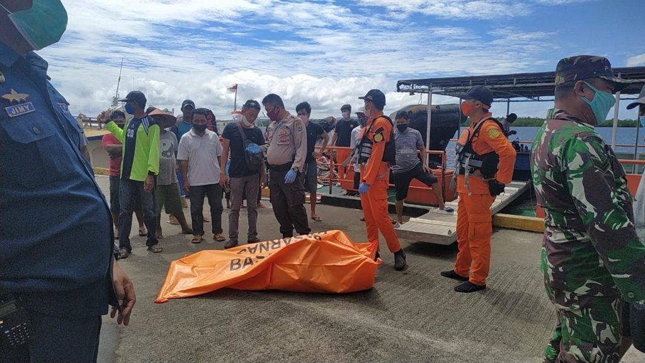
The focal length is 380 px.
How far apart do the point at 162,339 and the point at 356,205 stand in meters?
5.48

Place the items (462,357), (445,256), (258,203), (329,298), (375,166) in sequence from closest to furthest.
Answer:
(462,357) → (329,298) → (375,166) → (445,256) → (258,203)

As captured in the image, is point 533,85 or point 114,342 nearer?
point 114,342

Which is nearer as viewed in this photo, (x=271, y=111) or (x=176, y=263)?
(x=176, y=263)

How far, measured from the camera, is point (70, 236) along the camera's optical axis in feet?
3.90

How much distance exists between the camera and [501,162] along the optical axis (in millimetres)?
3645

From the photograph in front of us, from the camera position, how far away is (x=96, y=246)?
1.25m

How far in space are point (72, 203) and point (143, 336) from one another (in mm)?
2129

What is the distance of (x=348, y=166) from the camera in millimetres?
8492

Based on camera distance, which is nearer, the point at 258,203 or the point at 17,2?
the point at 17,2

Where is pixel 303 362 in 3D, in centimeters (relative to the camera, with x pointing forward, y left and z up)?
(257, 12, -121)

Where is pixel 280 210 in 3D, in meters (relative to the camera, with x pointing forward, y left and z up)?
(5.20, 0.57, -0.40)

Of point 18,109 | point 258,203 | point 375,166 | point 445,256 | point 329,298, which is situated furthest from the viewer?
point 258,203

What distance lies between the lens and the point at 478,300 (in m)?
3.64

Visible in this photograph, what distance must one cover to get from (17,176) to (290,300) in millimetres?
2714

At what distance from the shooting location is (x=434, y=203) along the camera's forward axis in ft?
25.6

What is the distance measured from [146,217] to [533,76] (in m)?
8.46

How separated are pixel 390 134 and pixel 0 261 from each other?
3.77 m

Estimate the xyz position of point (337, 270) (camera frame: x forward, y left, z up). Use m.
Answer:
(3.55, -0.14, -0.82)

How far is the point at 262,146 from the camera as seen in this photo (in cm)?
569

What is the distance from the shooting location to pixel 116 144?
18.0 ft

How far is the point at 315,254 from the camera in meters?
3.59

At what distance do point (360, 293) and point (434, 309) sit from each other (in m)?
0.69
